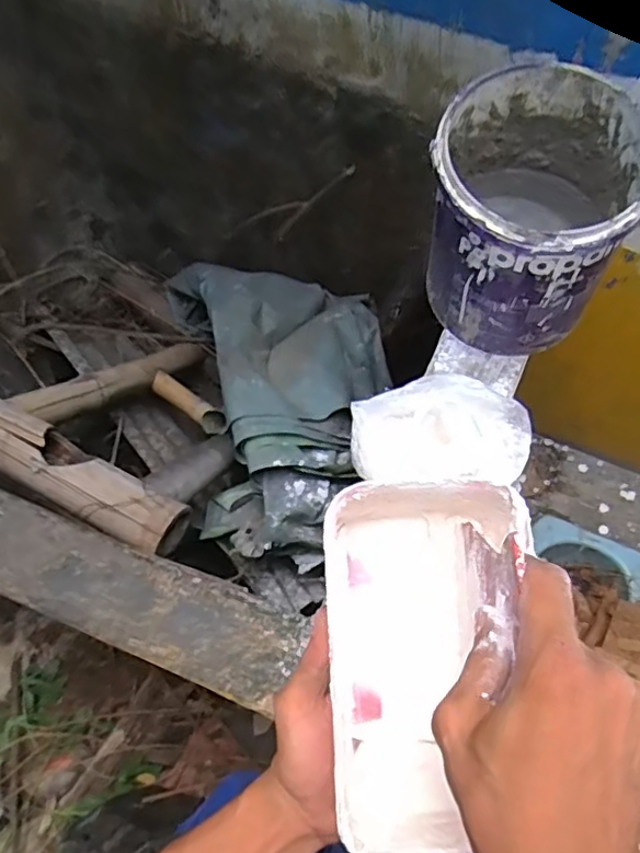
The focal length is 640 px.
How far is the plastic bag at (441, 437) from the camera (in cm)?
60.9
